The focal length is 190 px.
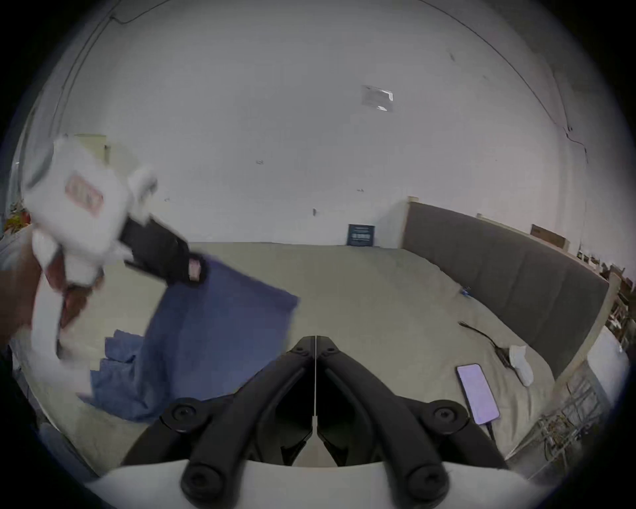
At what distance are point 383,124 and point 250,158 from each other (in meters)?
0.839

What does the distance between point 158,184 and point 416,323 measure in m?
1.554

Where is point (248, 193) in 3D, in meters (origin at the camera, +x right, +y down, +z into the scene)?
(-0.405, -0.362, 1.018)

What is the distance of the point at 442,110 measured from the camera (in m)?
0.921

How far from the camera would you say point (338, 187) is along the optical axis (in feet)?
3.515

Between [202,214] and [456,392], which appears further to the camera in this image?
[202,214]

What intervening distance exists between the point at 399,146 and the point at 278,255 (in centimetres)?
101.0

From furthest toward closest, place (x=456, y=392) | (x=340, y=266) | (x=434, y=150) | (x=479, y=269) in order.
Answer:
(x=434, y=150), (x=340, y=266), (x=479, y=269), (x=456, y=392)

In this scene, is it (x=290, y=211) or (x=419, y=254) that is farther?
(x=290, y=211)

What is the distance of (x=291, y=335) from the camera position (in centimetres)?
41.0

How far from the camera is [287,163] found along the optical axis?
0.990 metres

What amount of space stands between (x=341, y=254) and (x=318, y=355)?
0.874 meters

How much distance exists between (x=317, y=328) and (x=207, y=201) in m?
1.009

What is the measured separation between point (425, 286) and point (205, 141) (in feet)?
4.482

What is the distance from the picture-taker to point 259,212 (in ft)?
3.497

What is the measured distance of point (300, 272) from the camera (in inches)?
28.51

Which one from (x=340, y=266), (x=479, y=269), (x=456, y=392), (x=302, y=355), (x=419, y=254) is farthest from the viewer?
(x=419, y=254)

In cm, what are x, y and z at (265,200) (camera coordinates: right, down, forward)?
(-30.7, -31.7, 104.6)

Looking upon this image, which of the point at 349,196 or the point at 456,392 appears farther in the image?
the point at 349,196

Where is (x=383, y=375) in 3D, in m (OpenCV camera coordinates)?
(0.133, 0.244, 0.317)

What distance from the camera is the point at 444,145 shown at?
1.021m

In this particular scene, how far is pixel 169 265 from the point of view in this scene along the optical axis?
0.172 metres

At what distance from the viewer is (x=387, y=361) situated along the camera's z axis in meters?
0.350
